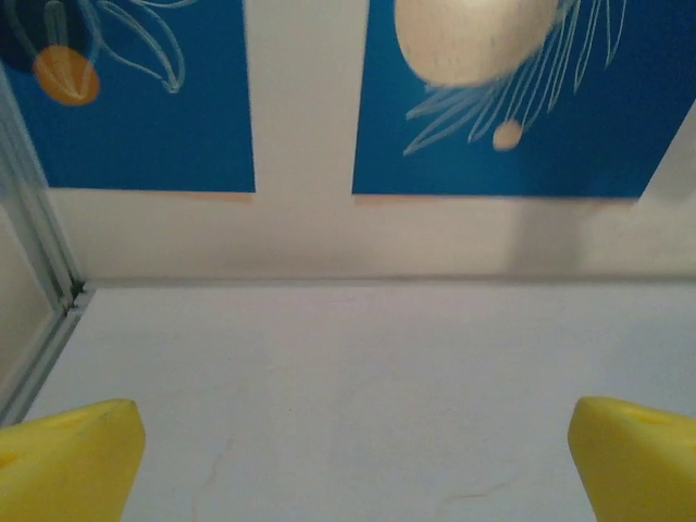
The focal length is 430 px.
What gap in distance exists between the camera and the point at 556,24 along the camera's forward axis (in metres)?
0.453

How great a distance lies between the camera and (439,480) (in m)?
0.395

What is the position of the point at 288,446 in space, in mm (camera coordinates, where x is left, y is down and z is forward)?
(58, 180, 412)

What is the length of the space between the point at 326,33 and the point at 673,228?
579 millimetres

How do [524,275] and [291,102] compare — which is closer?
[291,102]

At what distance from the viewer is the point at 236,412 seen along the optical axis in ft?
1.432

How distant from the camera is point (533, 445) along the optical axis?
0.430 meters

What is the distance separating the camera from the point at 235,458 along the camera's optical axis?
399 mm

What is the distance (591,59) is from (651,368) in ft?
1.236

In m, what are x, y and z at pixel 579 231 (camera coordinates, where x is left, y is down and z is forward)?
(-0.338, -0.043, 0.622)

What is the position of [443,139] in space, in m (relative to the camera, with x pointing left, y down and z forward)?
(-0.115, -0.147, 0.519)

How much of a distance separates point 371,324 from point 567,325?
26.5 centimetres

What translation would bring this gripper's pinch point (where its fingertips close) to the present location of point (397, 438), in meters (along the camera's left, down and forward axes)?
(-0.047, 0.143, 0.333)

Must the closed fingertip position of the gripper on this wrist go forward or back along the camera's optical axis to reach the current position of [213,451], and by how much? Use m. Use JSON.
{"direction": "forward", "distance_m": 0.308}

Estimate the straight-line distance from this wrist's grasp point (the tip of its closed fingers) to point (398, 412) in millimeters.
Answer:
381

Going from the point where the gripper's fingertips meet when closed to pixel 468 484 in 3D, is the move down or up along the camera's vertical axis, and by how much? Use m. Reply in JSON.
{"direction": "down", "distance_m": 0.173}

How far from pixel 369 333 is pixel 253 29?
1.191 ft

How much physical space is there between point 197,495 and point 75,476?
35.1 centimetres

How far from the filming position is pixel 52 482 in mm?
68

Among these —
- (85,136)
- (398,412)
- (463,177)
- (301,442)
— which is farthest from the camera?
(463,177)

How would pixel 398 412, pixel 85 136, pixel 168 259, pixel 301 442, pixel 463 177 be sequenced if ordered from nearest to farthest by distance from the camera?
pixel 301 442, pixel 398 412, pixel 85 136, pixel 463 177, pixel 168 259

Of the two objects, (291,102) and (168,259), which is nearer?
(291,102)

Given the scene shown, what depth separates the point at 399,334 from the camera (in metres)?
0.539

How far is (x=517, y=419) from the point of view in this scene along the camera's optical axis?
1.485 ft

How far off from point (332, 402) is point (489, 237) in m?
0.329

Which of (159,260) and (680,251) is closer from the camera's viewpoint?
(159,260)

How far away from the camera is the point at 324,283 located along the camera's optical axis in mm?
609
